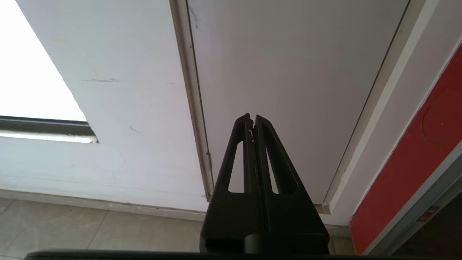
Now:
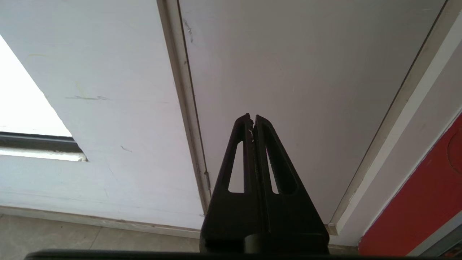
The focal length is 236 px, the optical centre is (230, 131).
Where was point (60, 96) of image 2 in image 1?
[76, 79]
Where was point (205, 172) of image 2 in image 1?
[207, 153]
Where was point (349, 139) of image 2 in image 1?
[338, 118]
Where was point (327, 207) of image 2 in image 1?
[320, 186]
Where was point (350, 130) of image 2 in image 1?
[338, 109]
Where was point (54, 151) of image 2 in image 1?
[67, 134]
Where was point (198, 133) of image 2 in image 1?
[201, 114]
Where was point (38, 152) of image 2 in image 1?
[52, 136]
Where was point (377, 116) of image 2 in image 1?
[362, 95]
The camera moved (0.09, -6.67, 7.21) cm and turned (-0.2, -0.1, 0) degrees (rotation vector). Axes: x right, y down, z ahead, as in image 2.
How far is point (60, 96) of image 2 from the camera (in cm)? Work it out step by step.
Match in image 1: (76, 79)
Lens distortion: small
With the camera's turn undone = (76, 79) rotated by (0.2, 0.1, 0) degrees = (76, 78)
Disparity in y = 78 - 96 = -18 px
Pixels from centre = 78 - 131 = -53 px
Depth = (focal length * move down - pixels from centre * move ahead) / disparity = (236 * (-6.67) - (-53) * 7.21) / (-18) = (-1574.12 - (-382.13)) / (-18) = -1191.99 / (-18) = 66.2 cm
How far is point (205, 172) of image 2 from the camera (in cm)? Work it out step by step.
Match in image 1: (207, 153)
Lens distortion: small
With the camera's turn undone = (207, 153) rotated by (0.2, 0.1, 0) degrees = (207, 152)
Disparity in y = 152 - 172 = -20 px
Pixels from centre = 152 - 131 = 21 px
Depth = (focal length * move down - pixels from centre * move ahead) / disparity = (236 * (-6.67) - 21 * 7.21) / (-20) = (-1574.12 - 151.41) / (-20) = -1725.53 / (-20) = 86.3 cm
